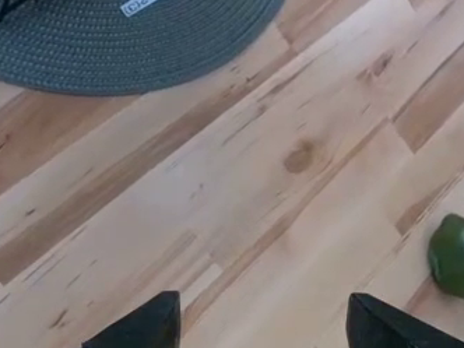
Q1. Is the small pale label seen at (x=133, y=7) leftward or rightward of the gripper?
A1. Left.

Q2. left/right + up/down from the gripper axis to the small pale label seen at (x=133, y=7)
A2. 7.9 cm to the left, then 9.8 cm up.

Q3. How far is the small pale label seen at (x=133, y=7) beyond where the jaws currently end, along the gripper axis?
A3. 25.3 cm.

